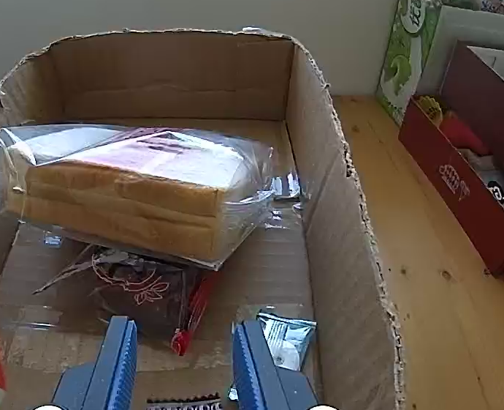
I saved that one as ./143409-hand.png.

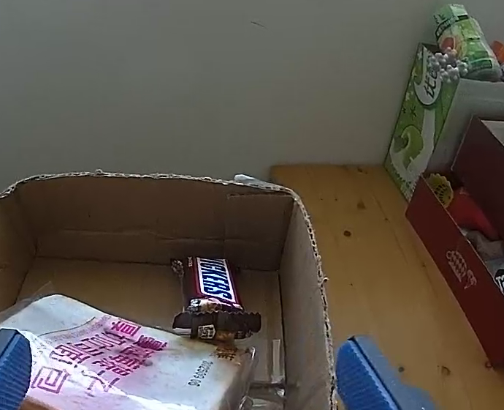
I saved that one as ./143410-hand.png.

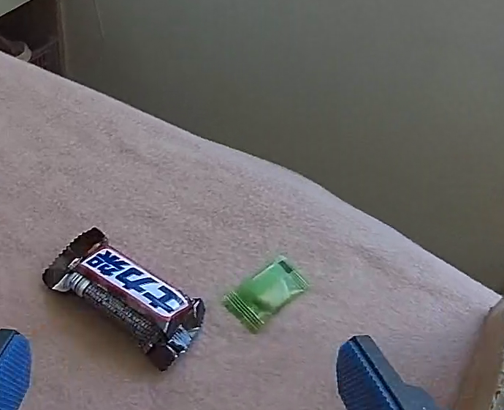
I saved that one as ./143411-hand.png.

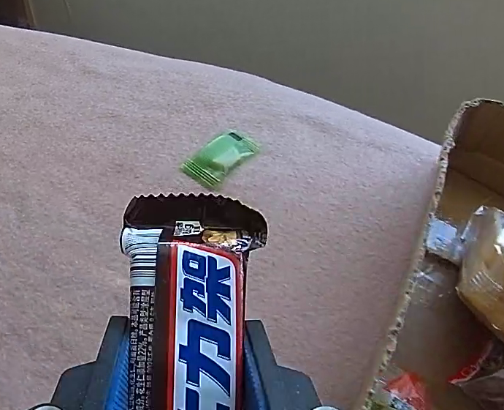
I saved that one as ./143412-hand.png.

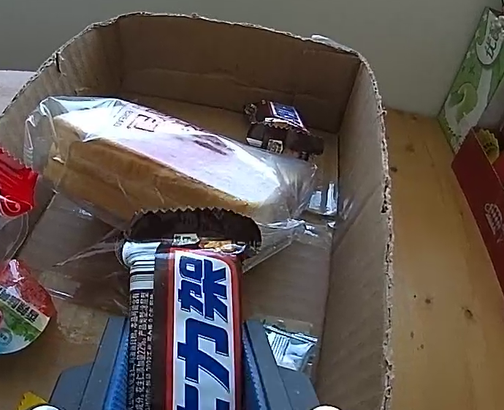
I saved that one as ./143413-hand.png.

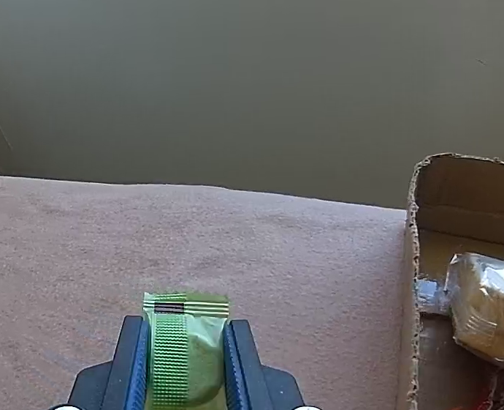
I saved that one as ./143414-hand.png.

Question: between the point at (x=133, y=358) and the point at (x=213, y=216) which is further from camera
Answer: point at (x=213, y=216)

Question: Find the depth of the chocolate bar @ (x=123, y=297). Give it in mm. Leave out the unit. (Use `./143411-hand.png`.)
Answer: 200

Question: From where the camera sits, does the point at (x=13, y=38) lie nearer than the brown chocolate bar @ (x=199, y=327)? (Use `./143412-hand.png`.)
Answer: no

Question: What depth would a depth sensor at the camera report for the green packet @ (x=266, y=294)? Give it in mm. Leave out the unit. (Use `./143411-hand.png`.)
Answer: 234

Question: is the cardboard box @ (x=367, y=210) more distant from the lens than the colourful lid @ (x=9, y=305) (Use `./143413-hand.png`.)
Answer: yes

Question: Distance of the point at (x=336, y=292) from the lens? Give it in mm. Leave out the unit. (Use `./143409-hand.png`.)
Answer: 175

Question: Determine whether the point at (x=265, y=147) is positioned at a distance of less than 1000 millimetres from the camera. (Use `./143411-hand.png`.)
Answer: yes

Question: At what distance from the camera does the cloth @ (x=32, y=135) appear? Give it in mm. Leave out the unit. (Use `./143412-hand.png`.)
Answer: 269

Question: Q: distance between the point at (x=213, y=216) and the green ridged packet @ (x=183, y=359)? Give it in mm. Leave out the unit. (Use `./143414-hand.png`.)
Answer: 204

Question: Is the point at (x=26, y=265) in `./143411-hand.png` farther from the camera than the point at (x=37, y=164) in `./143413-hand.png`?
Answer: yes

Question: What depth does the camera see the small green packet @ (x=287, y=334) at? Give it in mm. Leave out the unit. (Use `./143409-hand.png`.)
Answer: 180

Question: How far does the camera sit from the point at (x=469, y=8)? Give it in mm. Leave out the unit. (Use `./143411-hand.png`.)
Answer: 490

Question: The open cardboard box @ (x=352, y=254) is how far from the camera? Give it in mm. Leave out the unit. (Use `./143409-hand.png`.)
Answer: 164

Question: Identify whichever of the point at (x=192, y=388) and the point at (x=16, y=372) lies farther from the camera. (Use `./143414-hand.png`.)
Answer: point at (x=16, y=372)

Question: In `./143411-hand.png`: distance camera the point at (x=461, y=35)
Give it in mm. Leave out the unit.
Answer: 519

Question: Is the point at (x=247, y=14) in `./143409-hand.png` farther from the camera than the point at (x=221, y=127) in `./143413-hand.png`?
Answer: yes

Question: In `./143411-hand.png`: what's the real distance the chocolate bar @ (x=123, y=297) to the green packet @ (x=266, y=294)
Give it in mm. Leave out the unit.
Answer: 75

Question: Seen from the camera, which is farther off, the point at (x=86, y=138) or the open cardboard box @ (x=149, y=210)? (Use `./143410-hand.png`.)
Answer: point at (x=86, y=138)

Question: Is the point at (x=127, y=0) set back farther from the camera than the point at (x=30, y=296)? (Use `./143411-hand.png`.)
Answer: yes

